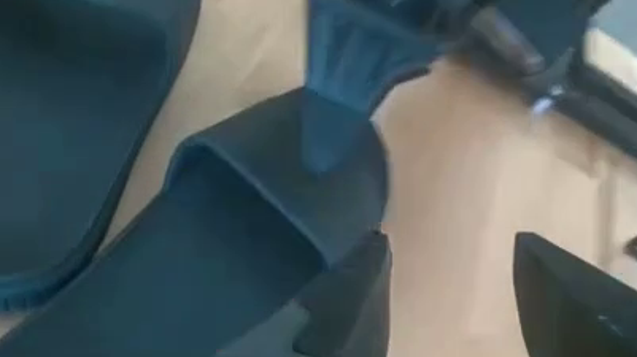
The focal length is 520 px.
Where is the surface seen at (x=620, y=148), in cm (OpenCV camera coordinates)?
(28.4, -2.9, 45.1)

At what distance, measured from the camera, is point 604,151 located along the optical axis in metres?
0.442

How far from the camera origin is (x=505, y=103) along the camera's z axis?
427mm

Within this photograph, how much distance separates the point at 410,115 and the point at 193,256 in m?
0.203

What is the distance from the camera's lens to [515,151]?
0.398 meters

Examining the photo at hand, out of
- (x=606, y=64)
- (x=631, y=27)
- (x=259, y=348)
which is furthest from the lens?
(x=631, y=27)

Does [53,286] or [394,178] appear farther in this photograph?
[394,178]

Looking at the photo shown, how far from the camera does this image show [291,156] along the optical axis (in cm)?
24.0

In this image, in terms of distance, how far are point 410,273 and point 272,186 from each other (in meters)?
0.119

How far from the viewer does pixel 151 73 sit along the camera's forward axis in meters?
0.280

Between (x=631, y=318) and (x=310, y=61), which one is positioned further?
(x=310, y=61)

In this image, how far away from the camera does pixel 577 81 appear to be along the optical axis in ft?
1.486

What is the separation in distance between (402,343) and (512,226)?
0.132m

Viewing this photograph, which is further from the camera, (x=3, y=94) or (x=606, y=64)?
(x=606, y=64)

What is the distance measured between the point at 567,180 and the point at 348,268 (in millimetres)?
377

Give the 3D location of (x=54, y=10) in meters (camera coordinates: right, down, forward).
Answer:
(-0.125, -0.081, 0.268)

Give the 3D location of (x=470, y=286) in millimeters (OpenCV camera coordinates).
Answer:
(96, 68, 314)

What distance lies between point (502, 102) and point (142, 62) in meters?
0.287

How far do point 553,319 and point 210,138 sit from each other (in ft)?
0.599

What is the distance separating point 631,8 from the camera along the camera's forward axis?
2748 mm

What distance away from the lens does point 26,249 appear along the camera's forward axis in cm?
21.5

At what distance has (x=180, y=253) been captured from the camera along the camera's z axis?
0.781ft

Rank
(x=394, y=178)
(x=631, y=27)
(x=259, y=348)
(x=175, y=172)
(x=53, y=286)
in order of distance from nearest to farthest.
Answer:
(x=259, y=348) < (x=53, y=286) < (x=175, y=172) < (x=394, y=178) < (x=631, y=27)
